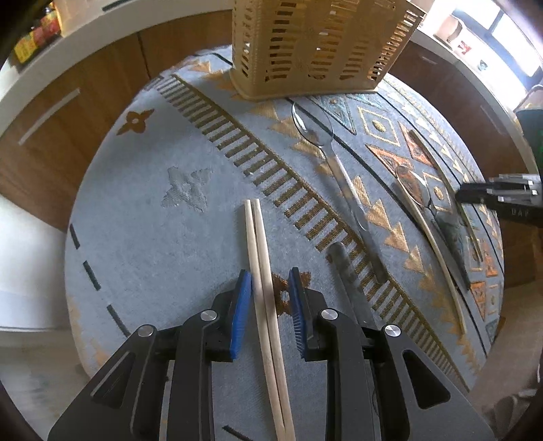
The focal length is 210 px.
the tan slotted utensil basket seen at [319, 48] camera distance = 13.0 centimeters
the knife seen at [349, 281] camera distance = 13.7 centimeters
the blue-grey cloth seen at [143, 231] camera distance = 12.7 centimeters
